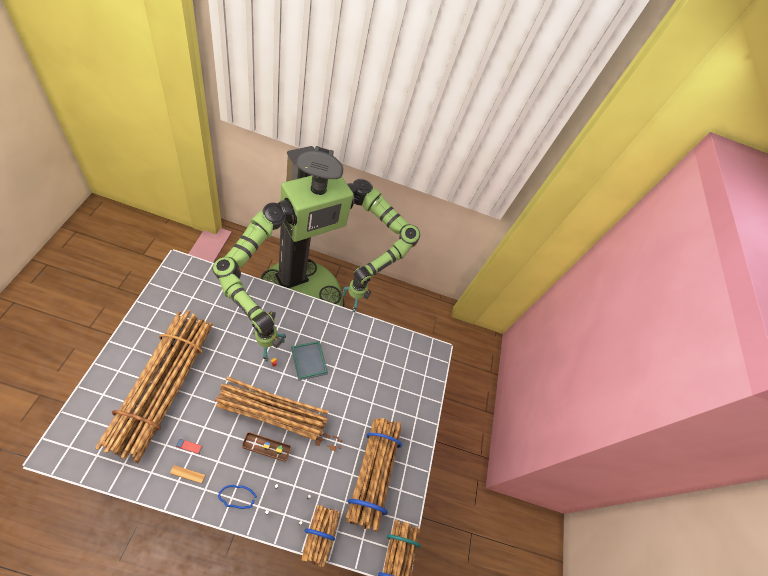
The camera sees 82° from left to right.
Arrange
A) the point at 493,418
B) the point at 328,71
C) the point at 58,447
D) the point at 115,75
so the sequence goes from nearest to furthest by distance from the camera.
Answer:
the point at 58,447 < the point at 328,71 < the point at 115,75 < the point at 493,418

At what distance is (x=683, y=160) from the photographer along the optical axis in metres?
1.783

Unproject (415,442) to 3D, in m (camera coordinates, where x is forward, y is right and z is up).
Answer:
(1.856, 0.132, -0.646)

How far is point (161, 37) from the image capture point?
193.0cm

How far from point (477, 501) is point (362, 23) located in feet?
8.063

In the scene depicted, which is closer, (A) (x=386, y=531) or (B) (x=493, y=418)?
(A) (x=386, y=531)

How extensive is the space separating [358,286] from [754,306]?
1.369 m

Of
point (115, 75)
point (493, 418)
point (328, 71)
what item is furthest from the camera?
point (493, 418)

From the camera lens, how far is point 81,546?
2028mm

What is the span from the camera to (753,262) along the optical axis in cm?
132.4

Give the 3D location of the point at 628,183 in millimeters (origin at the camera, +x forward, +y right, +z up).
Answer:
(1943, 1071, 458)

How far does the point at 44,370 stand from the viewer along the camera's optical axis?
7.791ft

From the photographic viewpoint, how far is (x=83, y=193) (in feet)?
9.608

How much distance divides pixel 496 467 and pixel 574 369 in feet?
2.711

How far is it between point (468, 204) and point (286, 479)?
157.2 cm

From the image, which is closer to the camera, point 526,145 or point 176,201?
point 526,145

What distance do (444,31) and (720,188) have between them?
1.134 m

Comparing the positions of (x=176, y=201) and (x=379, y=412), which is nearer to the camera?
(x=379, y=412)

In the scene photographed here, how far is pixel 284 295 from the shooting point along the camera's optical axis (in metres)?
2.081

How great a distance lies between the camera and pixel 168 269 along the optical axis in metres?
2.019

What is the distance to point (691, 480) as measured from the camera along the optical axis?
5.633 feet

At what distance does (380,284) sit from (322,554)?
188.5 cm

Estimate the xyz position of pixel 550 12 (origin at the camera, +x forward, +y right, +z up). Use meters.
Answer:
(1.550, 0.582, 0.962)
